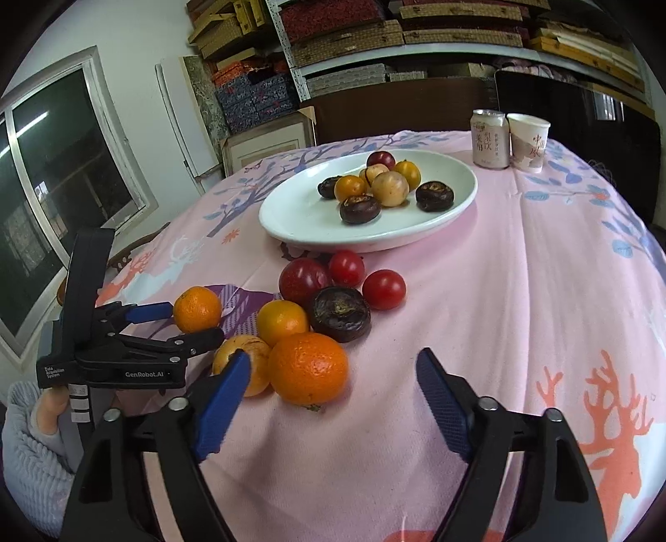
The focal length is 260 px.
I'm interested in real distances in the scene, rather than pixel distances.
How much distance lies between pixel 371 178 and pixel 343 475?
0.291 m

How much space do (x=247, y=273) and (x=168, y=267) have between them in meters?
0.174

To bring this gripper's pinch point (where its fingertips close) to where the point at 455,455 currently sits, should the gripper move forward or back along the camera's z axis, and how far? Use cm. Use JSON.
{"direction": "back", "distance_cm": 3.2}

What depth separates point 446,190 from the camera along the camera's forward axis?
233 mm

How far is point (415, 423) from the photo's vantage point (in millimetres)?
118

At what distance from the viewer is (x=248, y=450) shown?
0.126 m

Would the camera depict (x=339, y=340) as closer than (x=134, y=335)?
Yes

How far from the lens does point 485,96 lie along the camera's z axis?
71.1 cm

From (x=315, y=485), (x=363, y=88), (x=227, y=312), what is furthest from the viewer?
(x=363, y=88)

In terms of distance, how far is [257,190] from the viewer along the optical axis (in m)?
0.460

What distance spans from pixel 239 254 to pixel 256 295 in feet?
0.296

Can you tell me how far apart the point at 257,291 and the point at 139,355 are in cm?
12.9

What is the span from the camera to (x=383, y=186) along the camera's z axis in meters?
0.254

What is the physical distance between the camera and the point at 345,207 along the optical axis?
0.833 ft

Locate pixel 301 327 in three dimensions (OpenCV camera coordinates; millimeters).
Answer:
(-21, 28, 162)

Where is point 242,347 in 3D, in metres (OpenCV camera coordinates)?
(-0.057, 0.039, 0.149)

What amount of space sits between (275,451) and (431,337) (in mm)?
120

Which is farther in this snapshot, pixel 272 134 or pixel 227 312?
pixel 272 134

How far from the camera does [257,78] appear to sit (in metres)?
1.129

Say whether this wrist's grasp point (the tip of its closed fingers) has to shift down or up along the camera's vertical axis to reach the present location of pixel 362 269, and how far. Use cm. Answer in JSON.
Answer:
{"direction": "up", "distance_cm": 4.8}

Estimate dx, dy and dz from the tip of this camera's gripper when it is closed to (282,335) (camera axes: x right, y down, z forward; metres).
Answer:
(-0.034, -0.004, 0.028)

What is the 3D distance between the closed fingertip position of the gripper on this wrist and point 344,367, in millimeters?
9

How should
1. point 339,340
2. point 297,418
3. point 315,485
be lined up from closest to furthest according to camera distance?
point 315,485 → point 297,418 → point 339,340

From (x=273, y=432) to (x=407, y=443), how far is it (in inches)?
3.09

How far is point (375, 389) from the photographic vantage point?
0.462 feet

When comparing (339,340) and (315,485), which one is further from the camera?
(339,340)

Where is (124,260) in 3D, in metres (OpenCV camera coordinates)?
(-0.960, -0.109, 0.876)
